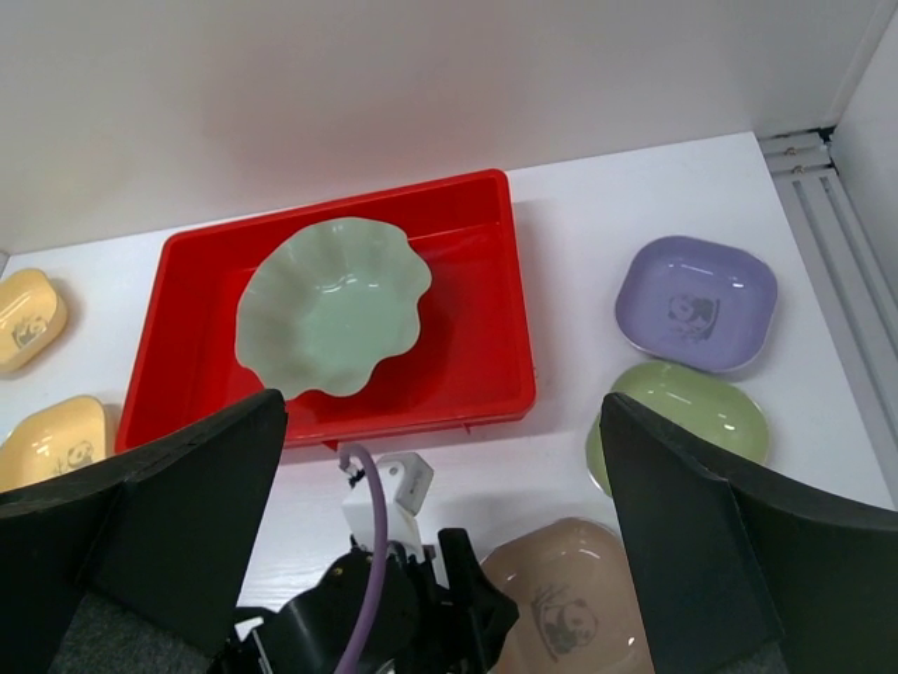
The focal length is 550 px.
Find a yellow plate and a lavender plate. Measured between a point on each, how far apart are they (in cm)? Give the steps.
Yellow plate: at (32, 309), depth ≈ 77.7 cm
Lavender plate: at (696, 301), depth ≈ 57.8 cm
Difference across the image ≈ 85.9 cm
Depth difference = 77.7 - 57.8 = 19.9 cm
Straight-line distance = √(difference across the image² + depth difference²) = √(85.9² + 19.9²) = 88.2 cm
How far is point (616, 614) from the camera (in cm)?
46.6
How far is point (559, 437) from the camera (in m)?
0.546
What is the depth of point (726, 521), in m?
0.078
